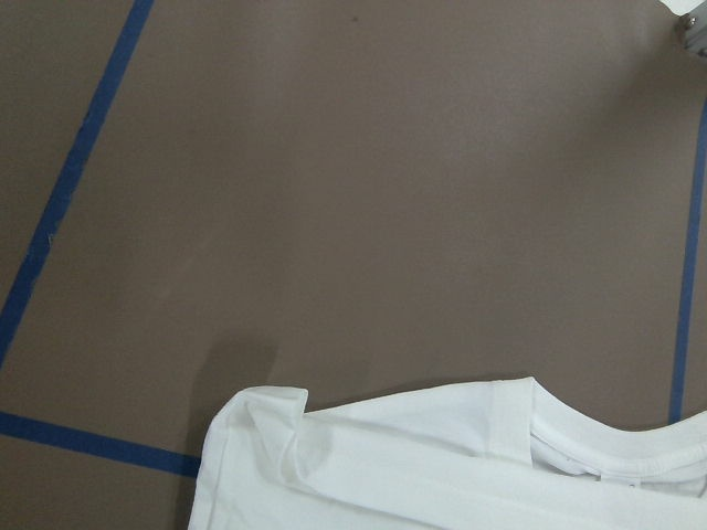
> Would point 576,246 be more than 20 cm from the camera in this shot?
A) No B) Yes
B) Yes
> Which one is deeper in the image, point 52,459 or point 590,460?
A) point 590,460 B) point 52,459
A) point 590,460
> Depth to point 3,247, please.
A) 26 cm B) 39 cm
A) 26 cm
